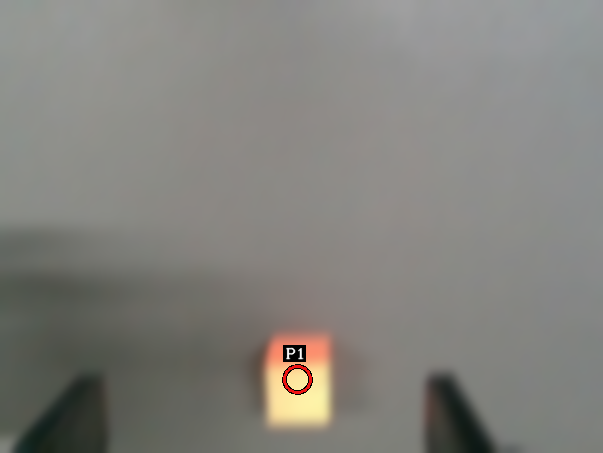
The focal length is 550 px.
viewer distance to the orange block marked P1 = 52.0 cm.
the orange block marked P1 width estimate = 6.3 cm.
